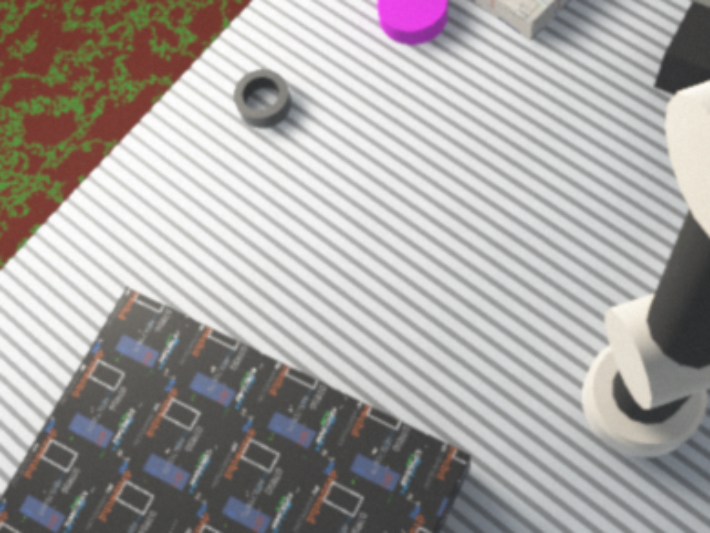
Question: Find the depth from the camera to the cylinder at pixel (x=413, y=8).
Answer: 87.0 cm.

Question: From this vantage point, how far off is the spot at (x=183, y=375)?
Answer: 74.0 cm.

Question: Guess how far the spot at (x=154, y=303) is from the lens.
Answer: 76.2 cm.

